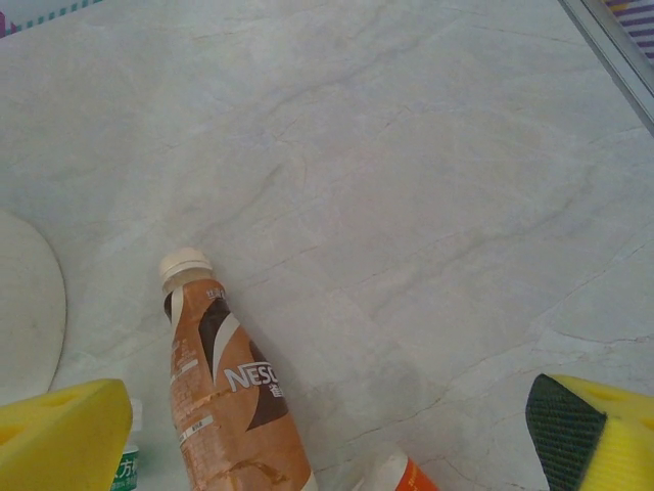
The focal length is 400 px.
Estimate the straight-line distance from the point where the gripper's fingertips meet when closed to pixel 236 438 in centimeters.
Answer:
11.3

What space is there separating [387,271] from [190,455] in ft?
0.49

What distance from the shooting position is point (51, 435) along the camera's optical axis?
2.69 inches

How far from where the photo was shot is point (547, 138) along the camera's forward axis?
270mm

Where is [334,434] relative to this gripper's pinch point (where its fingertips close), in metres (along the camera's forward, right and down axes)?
(0.140, 0.006, 0.074)

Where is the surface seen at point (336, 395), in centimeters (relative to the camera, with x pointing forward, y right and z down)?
(23.9, 0.9, 8.8)

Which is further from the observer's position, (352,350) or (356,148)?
(356,148)

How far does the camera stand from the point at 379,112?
0.30 m

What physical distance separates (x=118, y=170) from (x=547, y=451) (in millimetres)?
331

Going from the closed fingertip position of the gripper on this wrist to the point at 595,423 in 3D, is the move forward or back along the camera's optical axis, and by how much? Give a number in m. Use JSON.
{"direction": "back", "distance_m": 0.022}

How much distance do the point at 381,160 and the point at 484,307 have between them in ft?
0.40

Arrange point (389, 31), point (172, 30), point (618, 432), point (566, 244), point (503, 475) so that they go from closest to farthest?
point (618, 432) → point (503, 475) → point (566, 244) → point (389, 31) → point (172, 30)

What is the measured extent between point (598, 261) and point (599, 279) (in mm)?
11

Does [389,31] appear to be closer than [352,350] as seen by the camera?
No

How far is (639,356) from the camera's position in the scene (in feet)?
0.72

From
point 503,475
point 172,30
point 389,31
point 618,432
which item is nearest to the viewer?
point 618,432

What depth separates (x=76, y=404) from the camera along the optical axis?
7.6cm

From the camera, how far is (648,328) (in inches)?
8.82

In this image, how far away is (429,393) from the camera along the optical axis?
0.23 m

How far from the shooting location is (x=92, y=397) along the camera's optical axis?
0.262ft

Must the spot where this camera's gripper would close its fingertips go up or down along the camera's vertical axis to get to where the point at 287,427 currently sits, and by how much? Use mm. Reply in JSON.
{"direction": "down", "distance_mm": 55}

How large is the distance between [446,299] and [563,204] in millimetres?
98

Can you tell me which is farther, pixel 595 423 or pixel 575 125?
pixel 575 125

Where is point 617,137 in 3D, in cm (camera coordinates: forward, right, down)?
(26.2, 19.5, -7.2)

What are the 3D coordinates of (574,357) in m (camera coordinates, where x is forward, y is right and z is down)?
(0.225, 0.143, 0.063)

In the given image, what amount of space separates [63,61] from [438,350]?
408 mm

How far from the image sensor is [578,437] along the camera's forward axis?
2.97 inches
